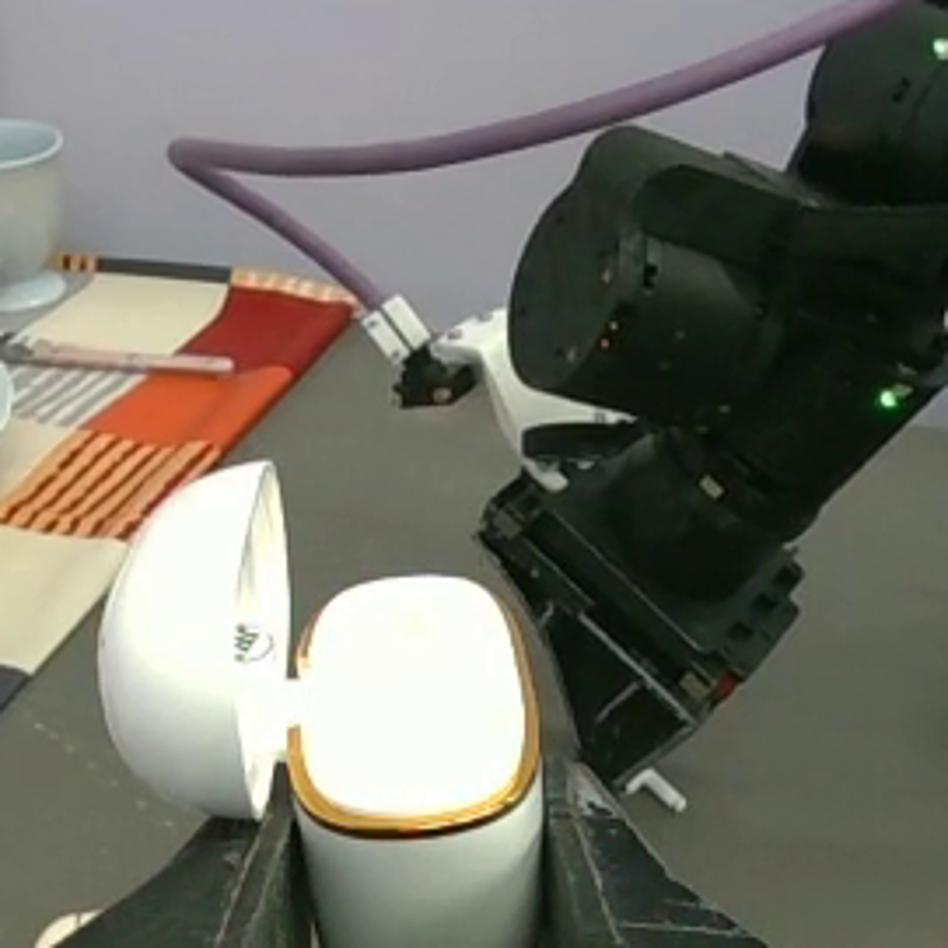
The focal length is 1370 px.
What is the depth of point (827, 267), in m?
0.350
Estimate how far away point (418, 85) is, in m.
0.813
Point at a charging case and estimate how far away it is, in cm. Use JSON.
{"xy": [404, 725], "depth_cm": 12.3}
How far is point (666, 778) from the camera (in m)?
0.522
